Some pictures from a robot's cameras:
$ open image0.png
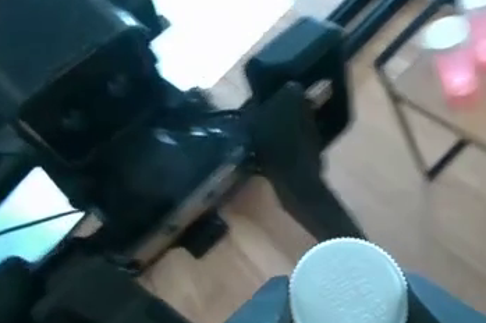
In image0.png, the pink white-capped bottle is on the right.
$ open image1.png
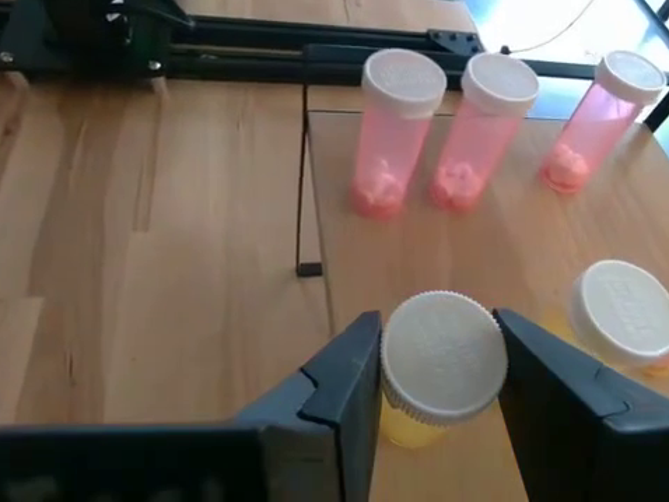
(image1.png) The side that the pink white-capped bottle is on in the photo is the right.
